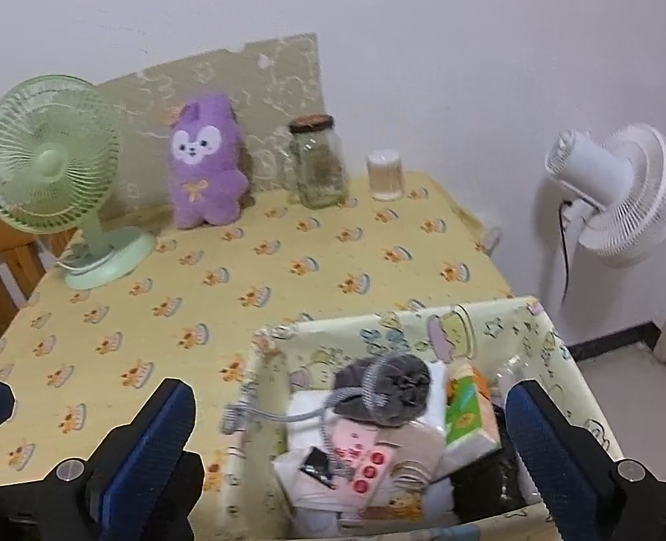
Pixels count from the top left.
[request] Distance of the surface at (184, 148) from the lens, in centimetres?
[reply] 61.7
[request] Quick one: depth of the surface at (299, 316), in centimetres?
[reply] 43.3
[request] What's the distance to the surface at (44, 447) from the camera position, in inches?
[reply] 11.9
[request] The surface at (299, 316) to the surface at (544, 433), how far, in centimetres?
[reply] 35.9
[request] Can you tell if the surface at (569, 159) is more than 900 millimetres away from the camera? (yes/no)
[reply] No
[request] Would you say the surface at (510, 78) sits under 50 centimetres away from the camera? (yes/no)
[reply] No
